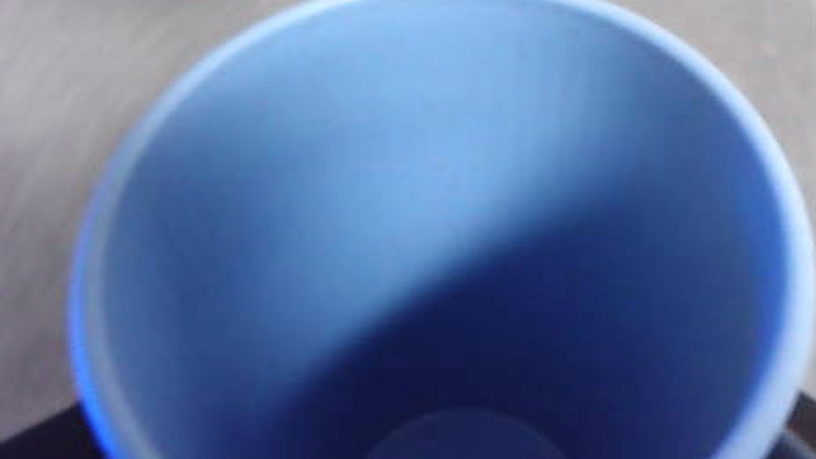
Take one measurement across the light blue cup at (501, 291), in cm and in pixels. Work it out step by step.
True span: about 7.0 cm
Edge pixels: (73, 296), (813, 289)
Span in pixels = sqrt((813 - 73)^2 + (296 - 289)^2) = 740 px
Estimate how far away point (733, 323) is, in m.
0.09
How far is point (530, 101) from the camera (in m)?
0.11
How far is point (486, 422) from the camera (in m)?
0.16
